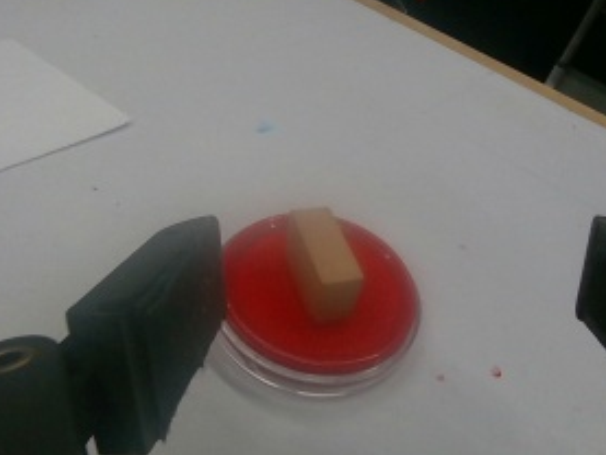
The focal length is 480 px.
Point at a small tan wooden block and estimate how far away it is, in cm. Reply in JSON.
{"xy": [324, 261], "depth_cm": 15.6}
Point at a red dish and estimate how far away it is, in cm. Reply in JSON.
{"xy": [263, 316], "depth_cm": 16.3}
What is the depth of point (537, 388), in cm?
19.1
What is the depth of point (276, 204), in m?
0.229
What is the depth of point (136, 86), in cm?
27.1
